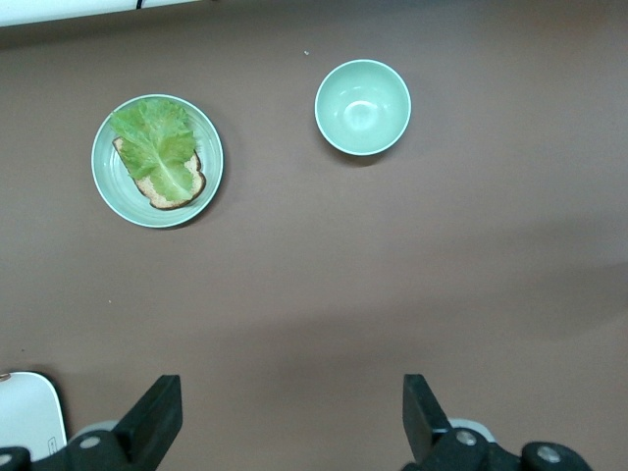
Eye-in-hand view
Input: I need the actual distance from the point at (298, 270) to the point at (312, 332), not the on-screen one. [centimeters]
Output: approximately 9.9 centimeters
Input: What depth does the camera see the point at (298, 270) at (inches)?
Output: approximately 23.3 inches
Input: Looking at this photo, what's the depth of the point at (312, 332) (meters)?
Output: approximately 0.594 meters
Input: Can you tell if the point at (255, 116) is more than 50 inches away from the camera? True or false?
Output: false
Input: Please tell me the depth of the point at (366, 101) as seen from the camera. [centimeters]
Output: approximately 57.0 centimeters
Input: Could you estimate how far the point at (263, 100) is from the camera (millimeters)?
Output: approximately 587 millimeters
